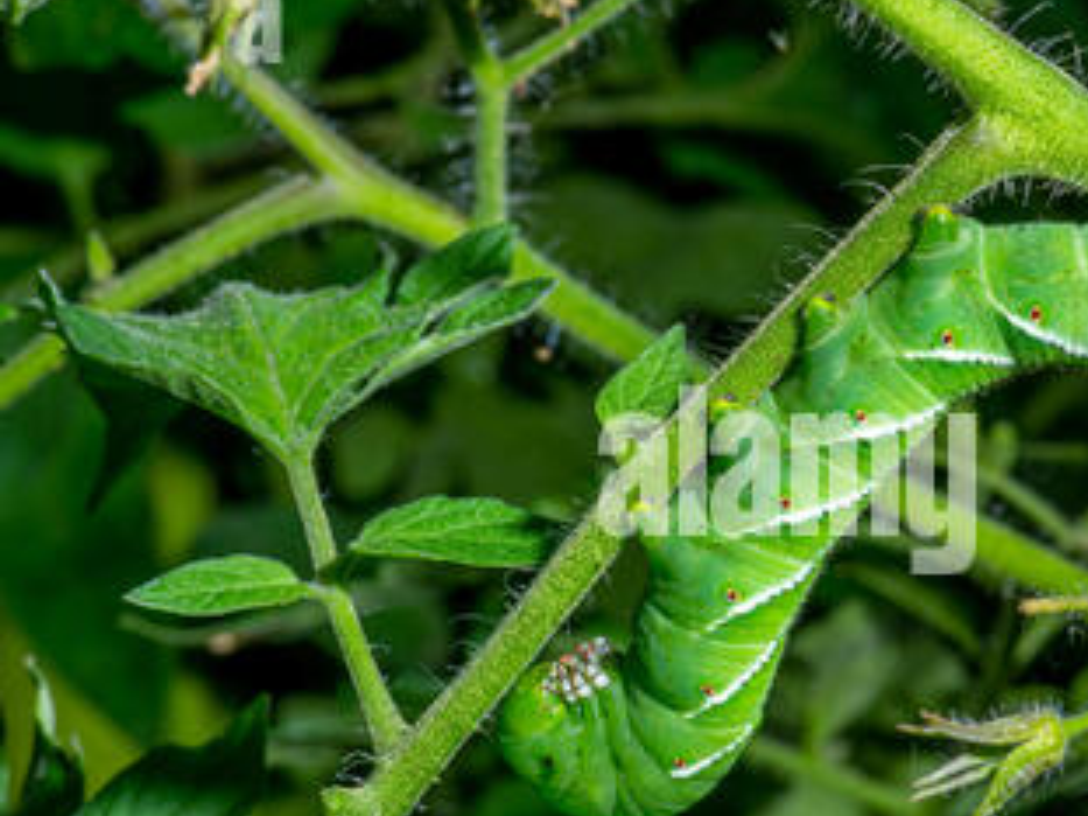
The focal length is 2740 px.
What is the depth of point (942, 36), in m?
0.210
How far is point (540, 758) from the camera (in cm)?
23.9
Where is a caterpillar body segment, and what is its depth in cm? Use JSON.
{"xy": [830, 481], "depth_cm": 23.7}
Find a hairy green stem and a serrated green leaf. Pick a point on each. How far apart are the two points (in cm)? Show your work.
Hairy green stem: at (344, 611), depth ≈ 22.2 cm
Serrated green leaf: at (306, 341), depth ≈ 22.7 cm
Difference in the image plane ≈ 2.3 cm
Depth difference = 22.7 − 22.2 = 0.5 cm
Straight-line distance = √(difference in the image plane² + depth difference²) = √(2.3² + 0.5²) = 2.4 cm
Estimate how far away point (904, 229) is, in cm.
21.6
